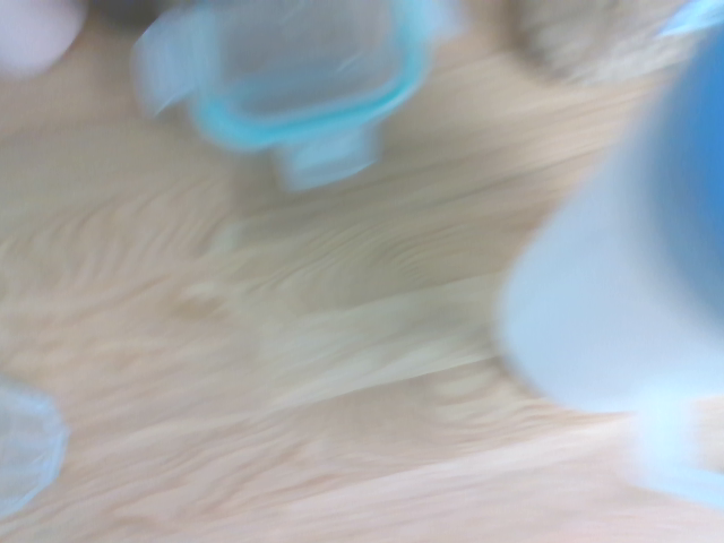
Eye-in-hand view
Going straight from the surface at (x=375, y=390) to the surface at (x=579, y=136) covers 8.4 inches.
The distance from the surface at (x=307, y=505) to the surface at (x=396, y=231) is 6.7 inches.
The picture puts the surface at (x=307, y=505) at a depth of 15.2 inches.
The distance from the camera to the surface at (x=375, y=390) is 15.9 inches.
